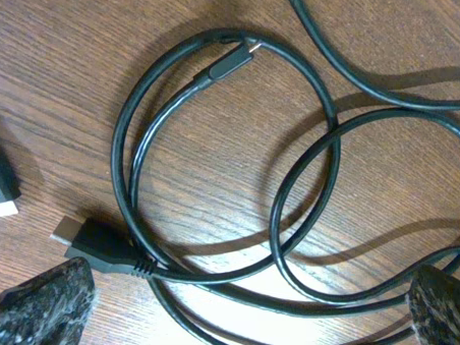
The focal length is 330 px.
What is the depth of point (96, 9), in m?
0.14
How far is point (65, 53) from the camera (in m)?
0.14
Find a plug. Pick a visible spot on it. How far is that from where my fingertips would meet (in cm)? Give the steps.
Where the fingertips would meet: pixel (255, 279), depth ≈ 9.5 cm
Plug: pixel (96, 242), depth ≈ 15.8 cm
Forward = object depth - fingertip depth = 15.8 - 9.5 = 6.3 cm
Right of the fingertips ≈ -7.7 cm
Down from the fingertips ≈ 0.5 cm
Distance = √(forward² + right² + down²) = √(6.3² + (-7.7)² + 0.5²) = 10.0 cm
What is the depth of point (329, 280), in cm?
21.7
